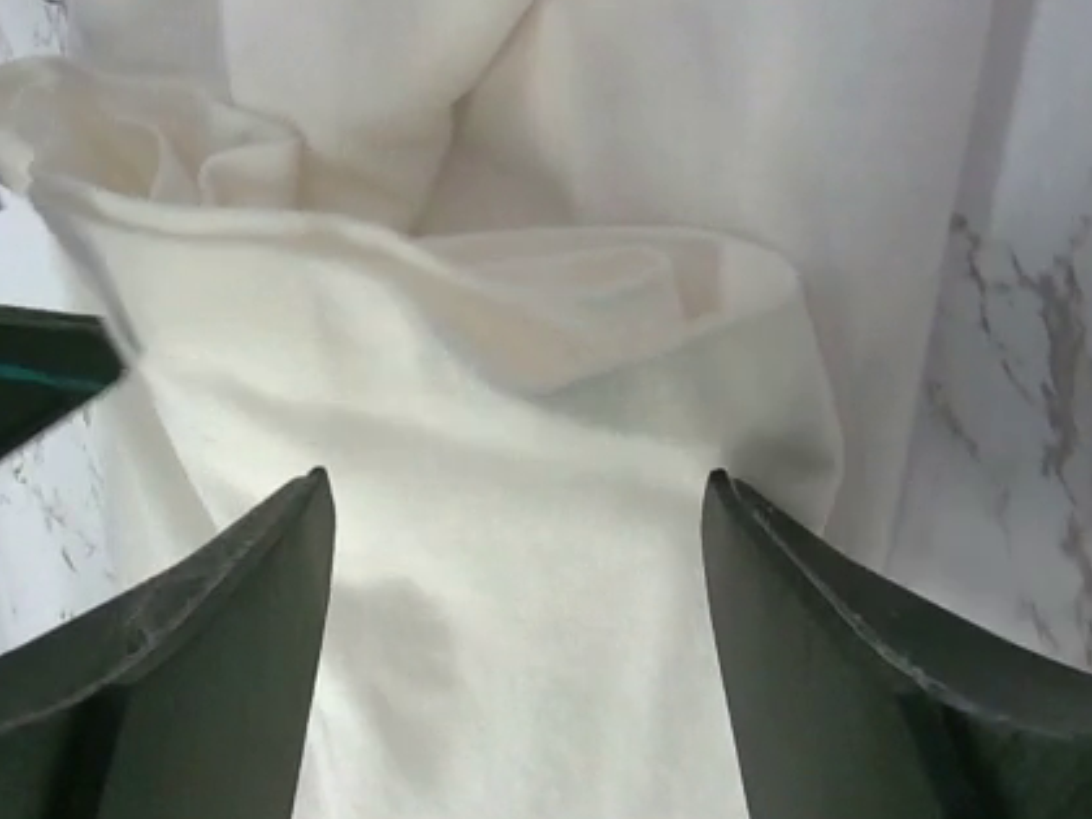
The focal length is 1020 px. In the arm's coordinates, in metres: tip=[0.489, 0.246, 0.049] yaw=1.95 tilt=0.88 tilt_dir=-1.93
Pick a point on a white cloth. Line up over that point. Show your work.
White cloth: at (500, 1)
Spot straight below the gripper: (594, 464)
Error right in the image ≈ -0.019 m
Error up in the image ≈ 0.070 m
Image right, in the arm's axes = (cos(yaw), sin(yaw)) = (cos(1.95), sin(1.95)) = (-0.370, 0.929)
Image up, in the arm's axes = (-sin(yaw), cos(yaw)) = (-0.929, -0.370)
Move = error right × image right + error up × image up = -0.019 × (-0.370, 0.929) + 0.070 × (-0.929, -0.370) = (-0.058, -0.044) m
New position = tip + move = (0.489, 0.246) + (-0.058, -0.044) = (0.431, 0.202) m
Length of the move = √((-0.058)² + (-0.044)²) = 0.073 m
Lined up before moving (within 0.02 m)? 0.073 ≥ 0.02, so no
